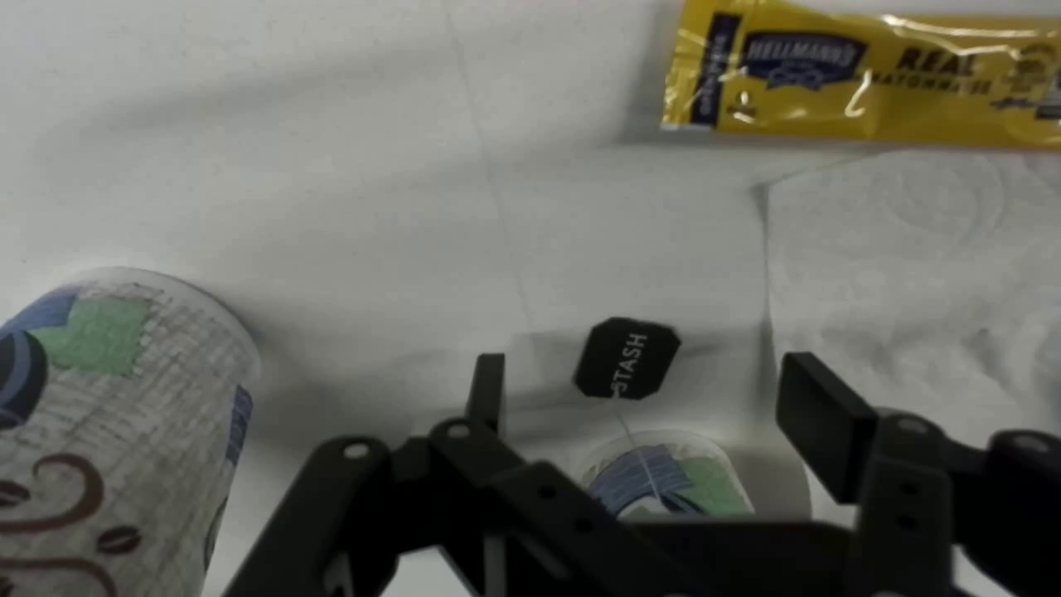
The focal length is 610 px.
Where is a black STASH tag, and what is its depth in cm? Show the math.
Location: (627, 358)
Edge pixels: (582, 352), (669, 367)
Size in the image = √((669 - 582)² + (367 - 352)²) = 88 px
Physical size ≈ 2.9 cm
Depth = focal length × physical size / size in the image = 610 × 2.9 / 88 = 20.1 cm
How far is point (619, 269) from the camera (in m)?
0.17
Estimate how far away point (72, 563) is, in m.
0.10
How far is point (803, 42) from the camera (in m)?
0.13
